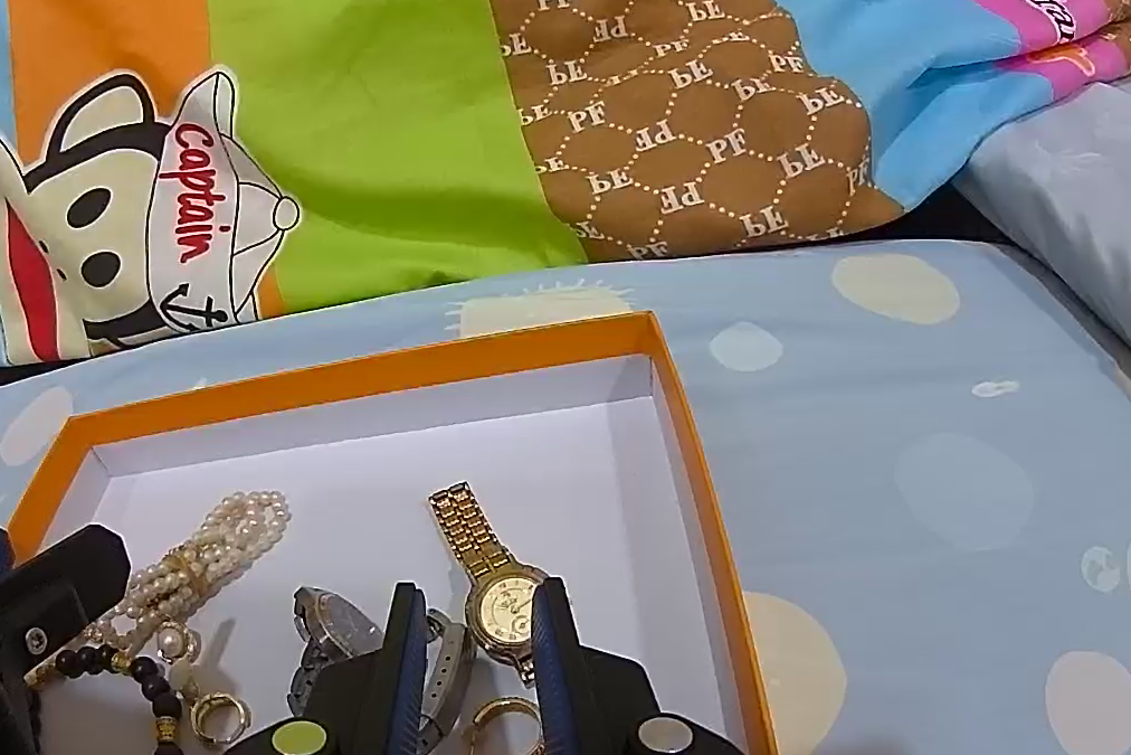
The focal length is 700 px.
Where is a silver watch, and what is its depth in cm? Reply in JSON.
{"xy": [332, 630], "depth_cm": 15.0}
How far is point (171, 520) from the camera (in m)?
0.214
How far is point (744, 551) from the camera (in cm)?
16.3
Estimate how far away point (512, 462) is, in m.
0.201
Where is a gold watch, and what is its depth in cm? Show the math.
Location: (500, 610)
Edges: (470, 589), (540, 569)
Span in pixels = sqrt((540 - 470)**2 + (589 - 569)**2) = 73 px
Actual span ~ 1.7 cm
Distance from the camera = focal length * actual span / span in pixels = 700 * 1.7 / 73 = 16.3 cm
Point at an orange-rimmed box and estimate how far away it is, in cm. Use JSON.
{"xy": [568, 427], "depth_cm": 20.6}
